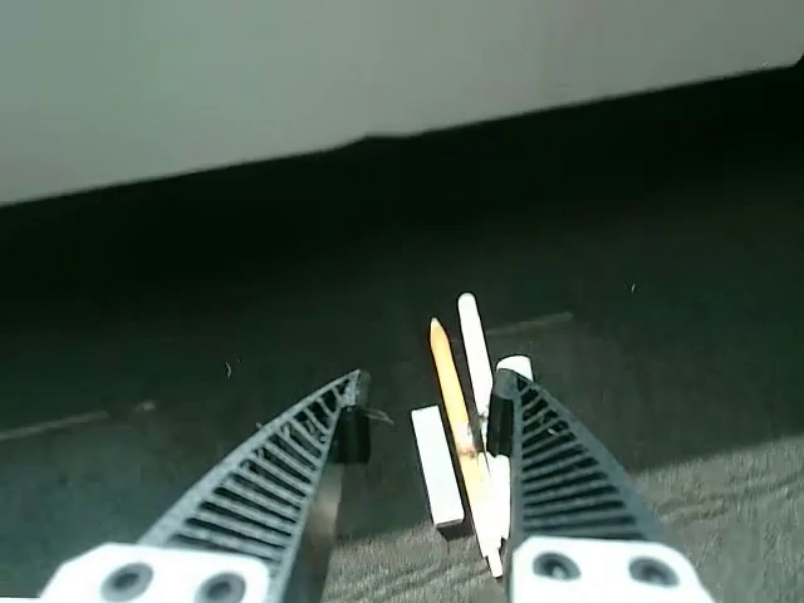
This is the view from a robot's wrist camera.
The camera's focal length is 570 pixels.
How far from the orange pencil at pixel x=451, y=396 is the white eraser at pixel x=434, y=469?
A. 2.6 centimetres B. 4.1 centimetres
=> B. 4.1 centimetres
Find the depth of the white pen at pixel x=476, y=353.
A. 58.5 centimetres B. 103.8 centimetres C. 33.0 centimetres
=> C. 33.0 centimetres
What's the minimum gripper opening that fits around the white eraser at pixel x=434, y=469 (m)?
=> 0.017 metres.
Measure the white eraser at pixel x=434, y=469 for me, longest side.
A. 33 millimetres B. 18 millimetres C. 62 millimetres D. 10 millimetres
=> C. 62 millimetres
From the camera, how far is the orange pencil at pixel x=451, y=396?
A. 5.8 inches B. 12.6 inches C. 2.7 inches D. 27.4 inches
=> B. 12.6 inches
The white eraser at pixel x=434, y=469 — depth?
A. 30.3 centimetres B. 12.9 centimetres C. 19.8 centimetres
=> A. 30.3 centimetres
